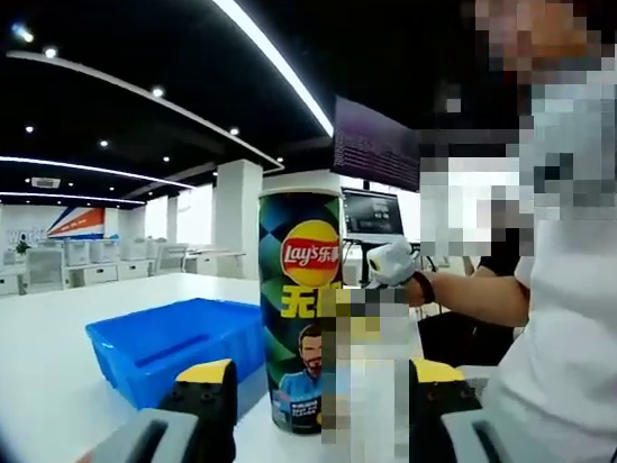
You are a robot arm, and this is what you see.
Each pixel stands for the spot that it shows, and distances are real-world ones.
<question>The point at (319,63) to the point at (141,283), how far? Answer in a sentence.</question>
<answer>Between the point at (319,63) and the point at (141,283), the distance is 256.4 cm.</answer>
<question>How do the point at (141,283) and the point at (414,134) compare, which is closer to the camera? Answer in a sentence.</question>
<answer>Comparing the point at (141,283) and the point at (414,134), the smaller distance from the camera belongs to the point at (141,283).</answer>
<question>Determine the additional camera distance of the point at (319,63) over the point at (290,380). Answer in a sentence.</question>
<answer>From the viewpoint, the point at (319,63) is farther than the point at (290,380) by approximately 196.6 cm.</answer>
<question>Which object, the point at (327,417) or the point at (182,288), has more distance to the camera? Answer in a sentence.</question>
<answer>When the point at (327,417) and the point at (182,288) are compared by camera distance, the farther is the point at (182,288).</answer>
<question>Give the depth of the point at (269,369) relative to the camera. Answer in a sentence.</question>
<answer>Along the camera's viewing axis, the point at (269,369) is 16.1 cm out.</answer>
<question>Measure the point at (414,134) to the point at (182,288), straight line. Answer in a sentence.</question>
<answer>The vector from the point at (414,134) to the point at (182,288) has a length of 135.0 cm.</answer>
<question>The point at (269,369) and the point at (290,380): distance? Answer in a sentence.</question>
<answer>Measured in 3D, the distance from the point at (269,369) to the point at (290,380) is 2.1 cm.</answer>
